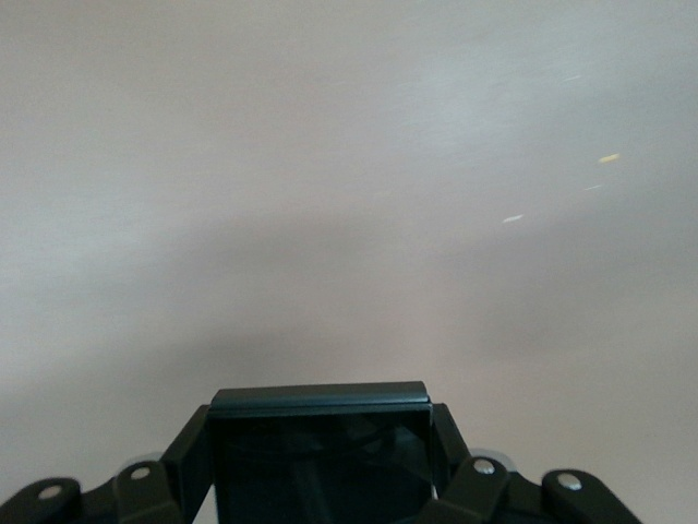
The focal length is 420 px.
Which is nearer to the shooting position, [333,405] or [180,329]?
[333,405]

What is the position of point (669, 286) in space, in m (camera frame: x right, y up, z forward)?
(0.247, -0.018, 0.325)

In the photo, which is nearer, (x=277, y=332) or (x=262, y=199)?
(x=262, y=199)

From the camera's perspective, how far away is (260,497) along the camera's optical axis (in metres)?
0.145

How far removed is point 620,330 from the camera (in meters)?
0.332

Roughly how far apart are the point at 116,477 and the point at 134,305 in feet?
0.806

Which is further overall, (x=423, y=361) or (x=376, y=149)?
(x=423, y=361)

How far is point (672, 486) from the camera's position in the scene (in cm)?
36.1

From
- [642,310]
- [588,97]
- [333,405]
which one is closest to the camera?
[333,405]

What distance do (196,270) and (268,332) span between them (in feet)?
0.239

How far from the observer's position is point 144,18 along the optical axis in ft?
0.934

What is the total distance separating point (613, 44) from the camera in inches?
11.37

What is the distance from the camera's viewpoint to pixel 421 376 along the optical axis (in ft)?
1.113

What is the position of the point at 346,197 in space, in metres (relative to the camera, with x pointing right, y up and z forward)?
(-0.004, 0.049, 0.310)

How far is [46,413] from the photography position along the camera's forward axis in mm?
345

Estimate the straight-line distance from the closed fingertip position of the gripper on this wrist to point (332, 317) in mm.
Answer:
167

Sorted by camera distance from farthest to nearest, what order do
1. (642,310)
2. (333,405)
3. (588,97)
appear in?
(642,310) → (588,97) → (333,405)

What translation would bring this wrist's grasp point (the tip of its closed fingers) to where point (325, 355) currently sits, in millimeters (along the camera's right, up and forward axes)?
(-10, -13, 172)

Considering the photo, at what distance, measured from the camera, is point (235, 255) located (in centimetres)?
31.9

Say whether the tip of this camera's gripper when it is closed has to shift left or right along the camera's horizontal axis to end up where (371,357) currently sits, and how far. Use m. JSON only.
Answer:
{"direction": "right", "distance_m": 0.026}

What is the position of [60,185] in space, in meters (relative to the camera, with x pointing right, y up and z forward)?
(-0.214, 0.058, 0.307)

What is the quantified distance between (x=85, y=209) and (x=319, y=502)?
0.278 m

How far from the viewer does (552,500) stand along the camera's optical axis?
9.8 centimetres

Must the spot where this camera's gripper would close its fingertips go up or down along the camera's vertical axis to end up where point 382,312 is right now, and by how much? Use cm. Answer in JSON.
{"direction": "up", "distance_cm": 2.2}

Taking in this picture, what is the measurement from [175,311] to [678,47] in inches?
16.16

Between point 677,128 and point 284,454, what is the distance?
342mm

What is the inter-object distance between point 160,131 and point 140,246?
0.086 m
